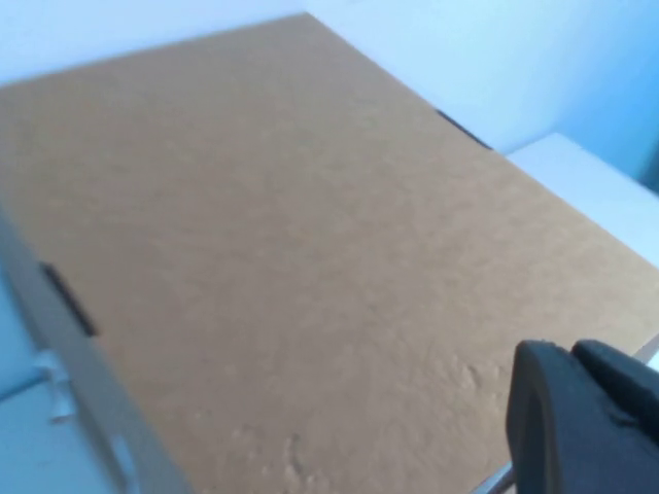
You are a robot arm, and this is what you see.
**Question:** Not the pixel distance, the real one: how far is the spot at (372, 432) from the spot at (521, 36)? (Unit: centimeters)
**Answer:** Around 58.8 centimeters, point to point.

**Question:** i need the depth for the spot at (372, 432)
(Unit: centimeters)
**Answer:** Around 26.1 centimeters.

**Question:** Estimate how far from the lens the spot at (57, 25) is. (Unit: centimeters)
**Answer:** About 38.7 centimeters.

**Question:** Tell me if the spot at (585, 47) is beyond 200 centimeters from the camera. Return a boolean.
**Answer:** false

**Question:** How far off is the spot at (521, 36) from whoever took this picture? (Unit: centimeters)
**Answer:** Maybe 71.0 centimeters.

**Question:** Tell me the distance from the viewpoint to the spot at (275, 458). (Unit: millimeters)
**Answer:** 249 millimeters or so.

